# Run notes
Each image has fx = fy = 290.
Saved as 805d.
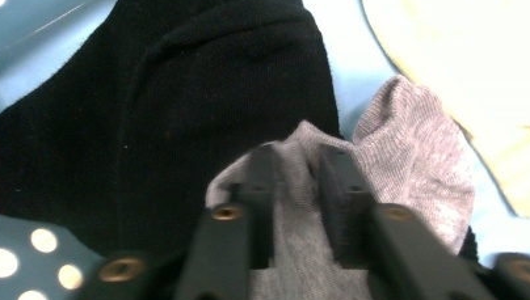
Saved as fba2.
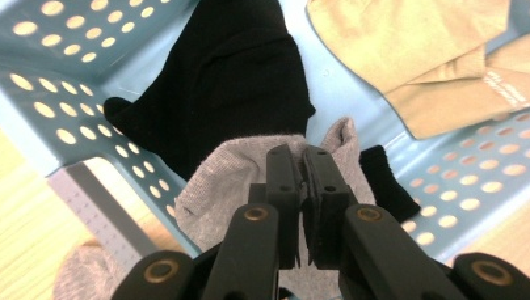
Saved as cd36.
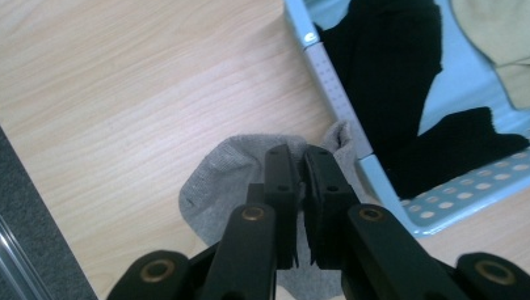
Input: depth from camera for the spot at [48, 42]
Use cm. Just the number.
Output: 25.5
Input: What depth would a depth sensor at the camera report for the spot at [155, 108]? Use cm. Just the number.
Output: 25.9
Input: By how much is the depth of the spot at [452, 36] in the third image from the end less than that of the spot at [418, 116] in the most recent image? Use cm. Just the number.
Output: 13.7
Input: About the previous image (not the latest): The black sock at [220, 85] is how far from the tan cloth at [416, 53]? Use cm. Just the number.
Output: 13.6
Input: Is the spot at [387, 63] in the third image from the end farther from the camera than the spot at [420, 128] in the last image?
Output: no
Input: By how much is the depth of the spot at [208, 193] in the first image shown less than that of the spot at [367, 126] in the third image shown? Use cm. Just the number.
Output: 15.2
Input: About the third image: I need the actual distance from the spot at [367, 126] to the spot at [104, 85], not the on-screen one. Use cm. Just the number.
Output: 23.7
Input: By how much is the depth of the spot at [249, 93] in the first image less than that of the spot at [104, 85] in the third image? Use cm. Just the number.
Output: 16.7
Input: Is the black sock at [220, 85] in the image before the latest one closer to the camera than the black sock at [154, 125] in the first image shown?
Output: no
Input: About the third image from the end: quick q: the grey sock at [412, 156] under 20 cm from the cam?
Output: yes
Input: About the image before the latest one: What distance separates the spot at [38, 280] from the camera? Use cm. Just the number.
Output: 20.7
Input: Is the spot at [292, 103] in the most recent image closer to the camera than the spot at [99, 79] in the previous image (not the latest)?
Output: no
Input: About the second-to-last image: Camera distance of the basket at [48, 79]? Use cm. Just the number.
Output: 14.8
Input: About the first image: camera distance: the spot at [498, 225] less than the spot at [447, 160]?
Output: no
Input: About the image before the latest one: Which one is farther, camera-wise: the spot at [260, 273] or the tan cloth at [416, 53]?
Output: tan cloth at [416, 53]
